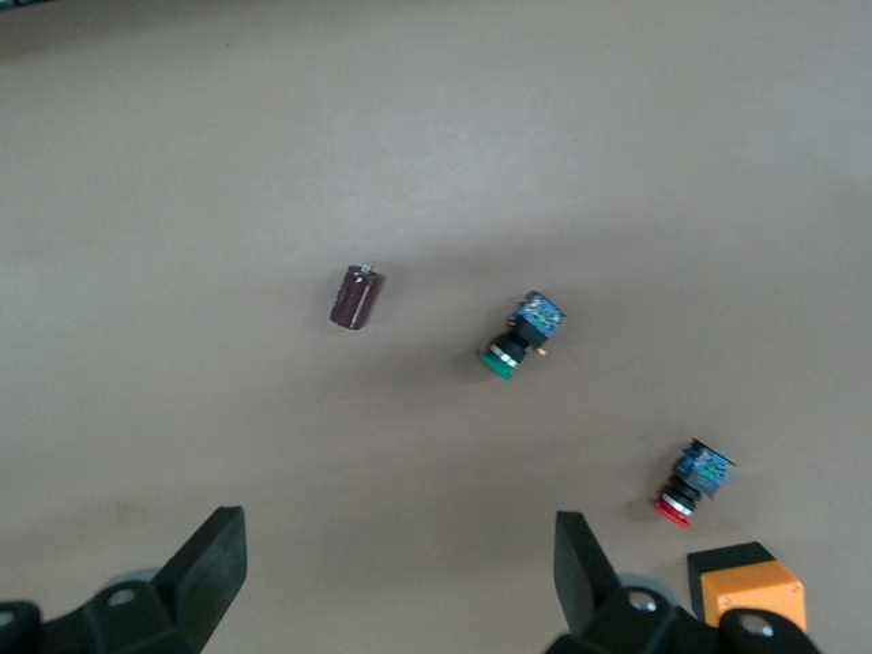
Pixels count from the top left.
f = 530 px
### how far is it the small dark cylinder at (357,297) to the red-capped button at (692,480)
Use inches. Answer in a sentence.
The actual distance between the small dark cylinder at (357,297) and the red-capped button at (692,480) is close to 13.9 inches.

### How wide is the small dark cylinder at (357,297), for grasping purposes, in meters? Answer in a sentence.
Side to side, the width of the small dark cylinder at (357,297) is about 0.035 meters.

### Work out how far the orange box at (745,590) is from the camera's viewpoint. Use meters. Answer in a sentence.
The distance from the camera to the orange box at (745,590) is 0.476 meters.

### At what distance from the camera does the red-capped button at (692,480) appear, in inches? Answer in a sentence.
The camera sees the red-capped button at (692,480) at a depth of 19.3 inches.

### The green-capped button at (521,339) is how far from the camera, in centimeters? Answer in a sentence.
In camera coordinates, the green-capped button at (521,339) has a depth of 46.9 centimeters.

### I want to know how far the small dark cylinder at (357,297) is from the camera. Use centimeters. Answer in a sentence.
In camera coordinates, the small dark cylinder at (357,297) has a depth of 45.9 centimeters.

